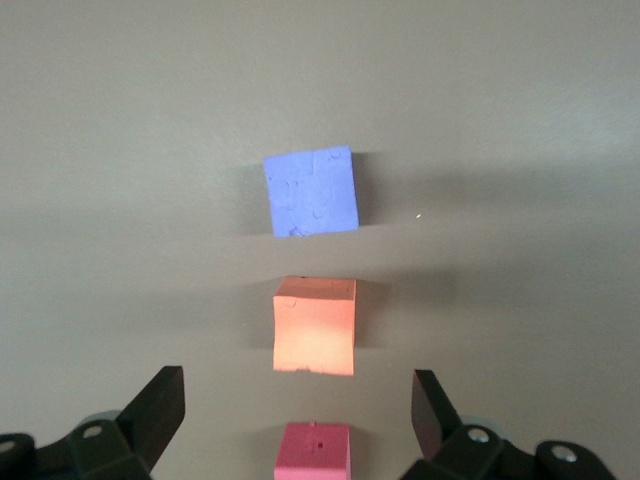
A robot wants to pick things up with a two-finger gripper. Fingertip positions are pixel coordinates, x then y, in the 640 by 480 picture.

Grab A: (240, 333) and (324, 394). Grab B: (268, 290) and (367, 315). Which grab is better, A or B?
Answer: B

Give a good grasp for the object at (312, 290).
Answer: [[270, 317], [367, 322]]

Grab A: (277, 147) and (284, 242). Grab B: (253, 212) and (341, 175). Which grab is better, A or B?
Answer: A

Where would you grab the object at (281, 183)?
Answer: [[264, 197], [369, 184]]

